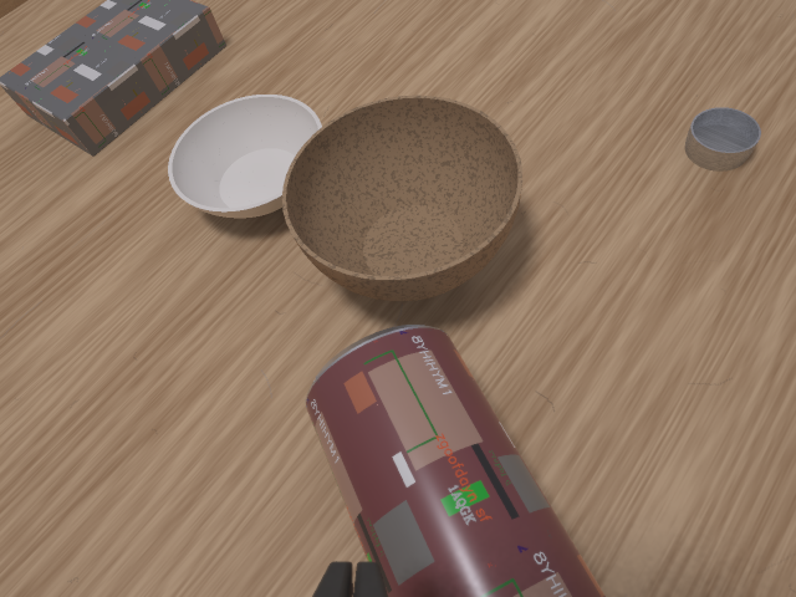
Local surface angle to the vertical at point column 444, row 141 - 22°
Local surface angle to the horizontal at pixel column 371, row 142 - 71°
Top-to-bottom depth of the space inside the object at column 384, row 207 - 5.2cm
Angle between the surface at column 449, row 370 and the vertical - 45°
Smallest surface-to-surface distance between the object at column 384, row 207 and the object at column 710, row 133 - 11.0cm
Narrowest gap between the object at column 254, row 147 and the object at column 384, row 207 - 1.4cm
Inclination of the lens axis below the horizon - 58°
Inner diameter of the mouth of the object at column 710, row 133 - 3.2cm
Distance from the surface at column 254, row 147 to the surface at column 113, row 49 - 13.4cm
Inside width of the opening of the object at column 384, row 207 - 10.7cm
